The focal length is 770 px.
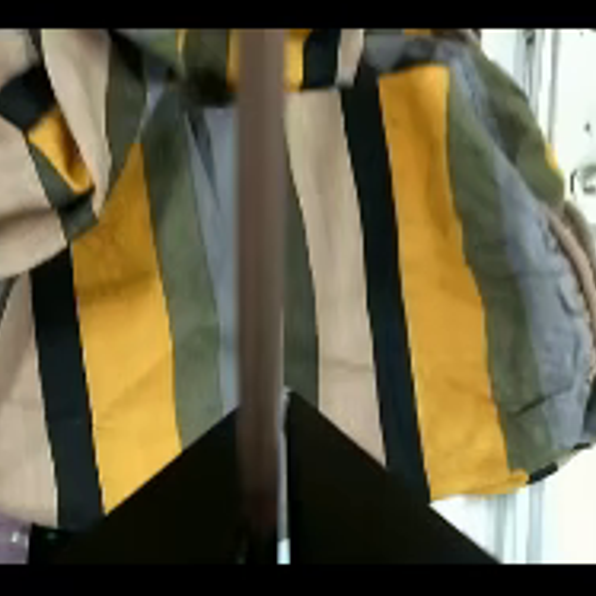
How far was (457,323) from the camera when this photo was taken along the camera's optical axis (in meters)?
0.280

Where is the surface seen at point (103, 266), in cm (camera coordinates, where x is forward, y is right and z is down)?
(26.0, -6.7, -1.1)

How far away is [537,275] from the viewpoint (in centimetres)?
26.1

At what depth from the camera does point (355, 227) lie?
286mm

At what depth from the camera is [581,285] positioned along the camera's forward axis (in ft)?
0.887

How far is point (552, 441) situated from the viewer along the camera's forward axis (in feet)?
0.905

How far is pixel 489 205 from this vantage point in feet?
0.870

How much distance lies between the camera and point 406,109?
0.929 ft

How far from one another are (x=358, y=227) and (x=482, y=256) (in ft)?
0.151

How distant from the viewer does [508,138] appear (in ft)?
1.003

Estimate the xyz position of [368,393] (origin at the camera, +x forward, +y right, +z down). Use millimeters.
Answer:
(285, 26, 35)

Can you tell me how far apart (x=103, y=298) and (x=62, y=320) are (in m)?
0.016

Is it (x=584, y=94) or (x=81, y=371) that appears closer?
(x=81, y=371)

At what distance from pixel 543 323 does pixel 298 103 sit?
0.119 meters

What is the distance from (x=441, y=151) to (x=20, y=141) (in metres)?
0.146

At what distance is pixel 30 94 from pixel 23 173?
0.021 metres

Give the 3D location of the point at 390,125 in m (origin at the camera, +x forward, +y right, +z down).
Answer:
(0.287, 0.034, -0.064)

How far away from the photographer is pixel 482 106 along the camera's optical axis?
0.298 m
